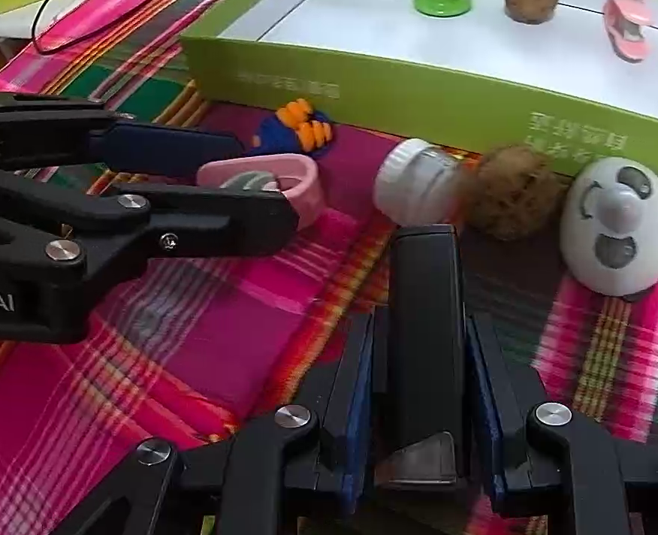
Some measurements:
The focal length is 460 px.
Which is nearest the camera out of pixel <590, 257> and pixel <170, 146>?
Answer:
Pixel <590, 257> sits closer.
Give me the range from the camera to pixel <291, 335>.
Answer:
It's 13.8 centimeters away.
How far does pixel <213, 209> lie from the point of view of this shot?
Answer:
Pixel <213, 209> sits about 11.7 centimeters away.
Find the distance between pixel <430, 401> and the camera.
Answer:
That's 9.4 centimeters.
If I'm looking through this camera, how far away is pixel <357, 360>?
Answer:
Depth: 10.0 centimeters.
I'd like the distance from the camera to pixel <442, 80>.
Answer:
13.8 centimeters.
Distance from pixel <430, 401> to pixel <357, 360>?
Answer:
1.8 centimeters or so.
